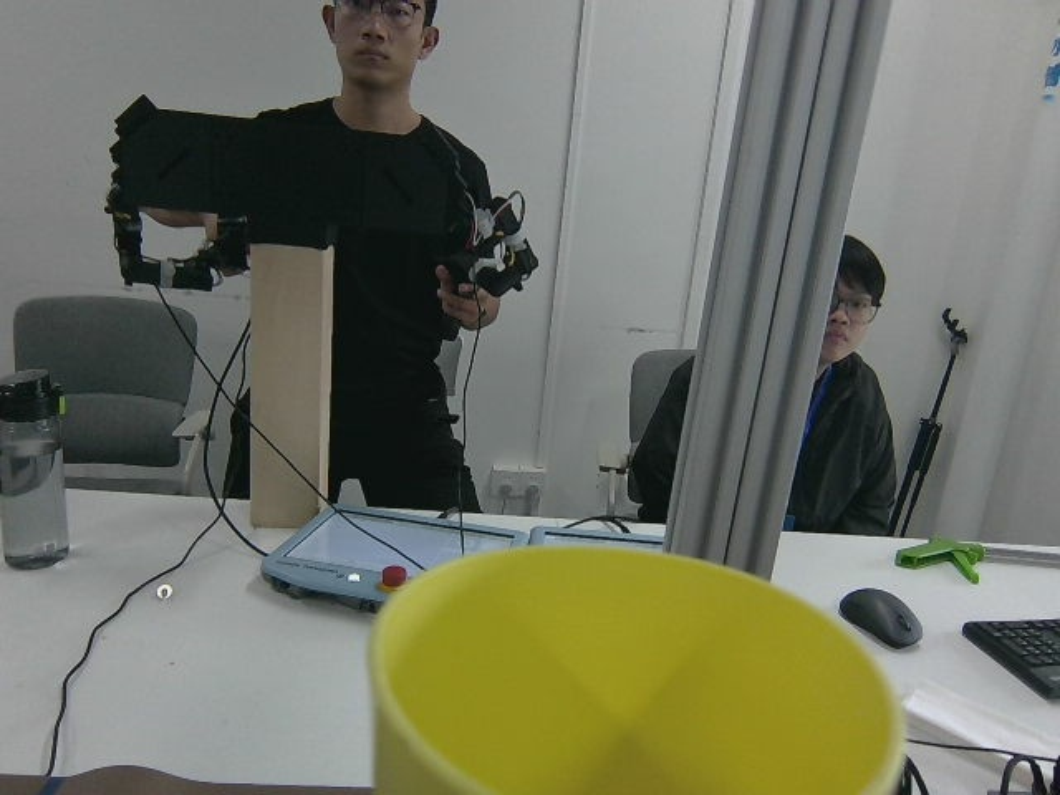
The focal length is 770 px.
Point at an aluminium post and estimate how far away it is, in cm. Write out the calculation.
Pixel: (795, 280)
Endpoints: (710, 265), (832, 290)
Apparent span = √((832 - 710)² + (290 - 265)²) = 125 px
True span ≈ 6.6 cm
Distance = focal length · true span / apparent span = 770 · 6.6 / 125 = 40.7 cm
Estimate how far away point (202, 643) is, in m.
0.815
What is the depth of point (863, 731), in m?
0.108
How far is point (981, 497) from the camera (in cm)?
218.0
